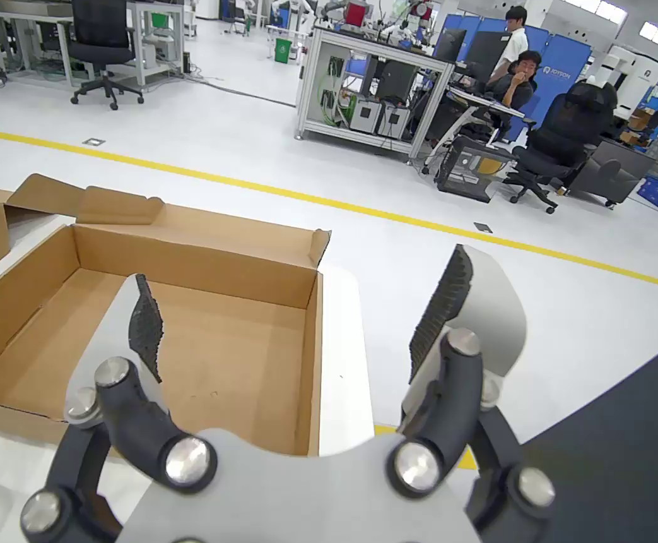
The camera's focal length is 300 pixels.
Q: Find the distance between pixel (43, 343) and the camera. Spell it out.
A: twenty-nine centimetres
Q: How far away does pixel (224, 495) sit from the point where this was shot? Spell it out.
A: five centimetres
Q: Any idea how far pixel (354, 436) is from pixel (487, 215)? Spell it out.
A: two hundred sixty-seven centimetres
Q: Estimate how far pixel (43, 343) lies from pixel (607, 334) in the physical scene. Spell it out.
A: two hundred forty-seven centimetres
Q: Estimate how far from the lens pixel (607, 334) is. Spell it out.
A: one hundred seventy-nine centimetres
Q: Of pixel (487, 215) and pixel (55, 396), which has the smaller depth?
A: pixel (55, 396)
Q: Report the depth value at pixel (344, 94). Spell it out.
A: two hundred eighty-one centimetres
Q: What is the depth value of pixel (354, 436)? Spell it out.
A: thirty-one centimetres
